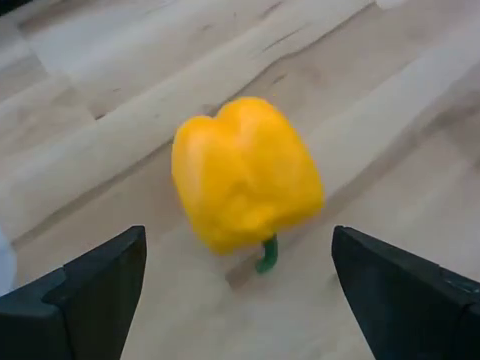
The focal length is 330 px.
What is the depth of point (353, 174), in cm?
23.2
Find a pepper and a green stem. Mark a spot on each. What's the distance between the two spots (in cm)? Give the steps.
Pepper: at (247, 183), depth ≈ 15.2 cm
Green stem: at (265, 264), depth ≈ 21.4 cm
Difference in the image plane ≈ 5.7 cm
Depth difference = 21.4 − 15.2 = 6.2 cm
Straight-line distance = √(difference in the image plane² + depth difference²) = √(5.7² + 6.2²) = 8.4 cm
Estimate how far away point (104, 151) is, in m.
0.214
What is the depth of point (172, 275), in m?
0.208
